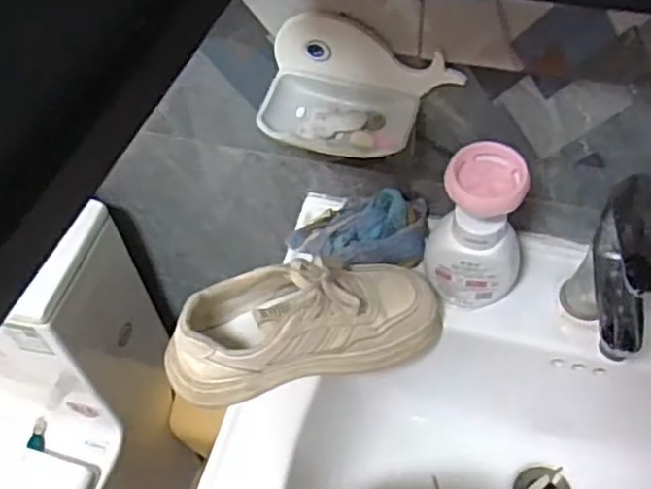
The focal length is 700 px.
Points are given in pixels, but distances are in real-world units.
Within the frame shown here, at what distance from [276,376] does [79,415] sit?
476 millimetres

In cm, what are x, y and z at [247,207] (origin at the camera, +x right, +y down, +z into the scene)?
(-8.6, -4.1, 77.7)

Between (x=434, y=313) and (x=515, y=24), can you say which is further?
(x=434, y=313)

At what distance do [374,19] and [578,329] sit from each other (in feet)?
1.380

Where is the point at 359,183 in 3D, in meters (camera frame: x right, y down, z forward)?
(0.035, -0.062, 0.709)

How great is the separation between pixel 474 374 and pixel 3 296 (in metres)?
0.582

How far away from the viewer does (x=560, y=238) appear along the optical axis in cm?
67.7

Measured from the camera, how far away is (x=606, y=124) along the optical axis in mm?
576

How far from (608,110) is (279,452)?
39.0 cm

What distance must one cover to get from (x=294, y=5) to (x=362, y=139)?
0.118m

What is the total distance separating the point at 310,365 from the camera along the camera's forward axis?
0.604 m

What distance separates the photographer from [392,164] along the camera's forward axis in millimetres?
676

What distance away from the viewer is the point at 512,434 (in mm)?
729

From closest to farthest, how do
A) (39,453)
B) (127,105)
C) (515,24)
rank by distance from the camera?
1. (127,105)
2. (515,24)
3. (39,453)

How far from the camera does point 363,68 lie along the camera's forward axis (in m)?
0.586

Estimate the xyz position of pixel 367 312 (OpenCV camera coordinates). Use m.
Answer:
(0.036, 0.058, 0.597)

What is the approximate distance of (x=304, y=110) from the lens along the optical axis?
1.976 feet

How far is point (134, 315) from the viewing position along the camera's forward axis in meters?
0.912

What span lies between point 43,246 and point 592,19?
0.414 metres

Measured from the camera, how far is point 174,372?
1.949ft

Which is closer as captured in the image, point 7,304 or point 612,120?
point 7,304

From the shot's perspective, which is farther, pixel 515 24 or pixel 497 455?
pixel 497 455

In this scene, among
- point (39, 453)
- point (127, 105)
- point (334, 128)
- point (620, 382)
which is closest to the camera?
point (127, 105)
